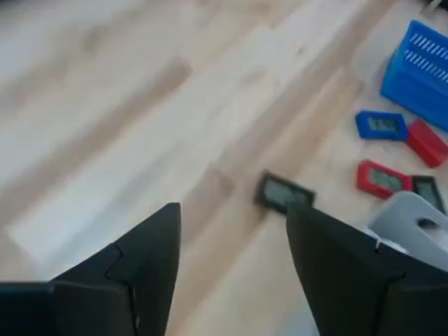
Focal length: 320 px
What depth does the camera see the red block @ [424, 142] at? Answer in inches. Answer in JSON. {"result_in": 17}
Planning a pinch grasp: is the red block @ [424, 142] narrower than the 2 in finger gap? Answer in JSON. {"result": true}
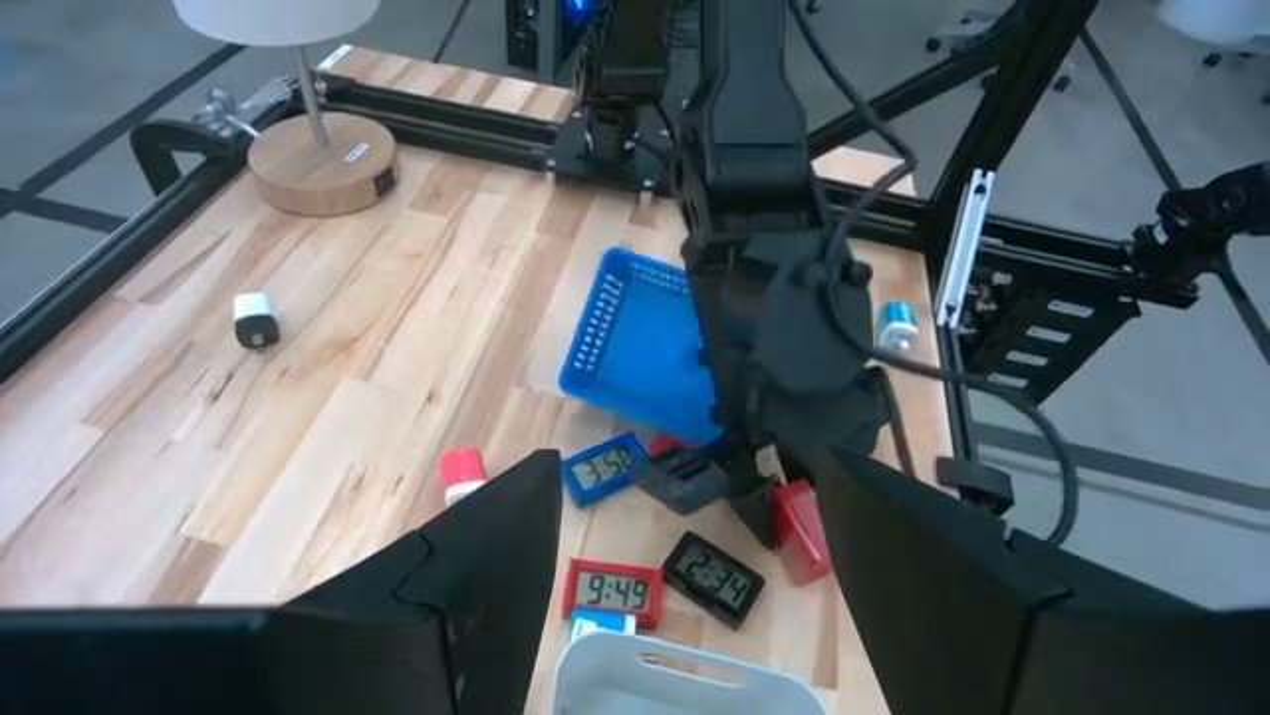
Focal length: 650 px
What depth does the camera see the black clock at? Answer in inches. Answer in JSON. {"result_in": 17}
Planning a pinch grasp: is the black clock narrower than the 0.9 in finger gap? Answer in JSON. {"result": false}
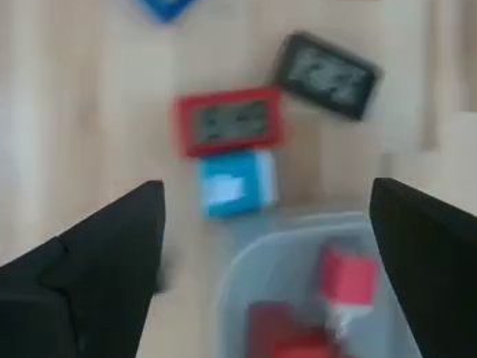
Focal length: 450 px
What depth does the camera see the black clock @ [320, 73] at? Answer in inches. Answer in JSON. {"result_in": 11}
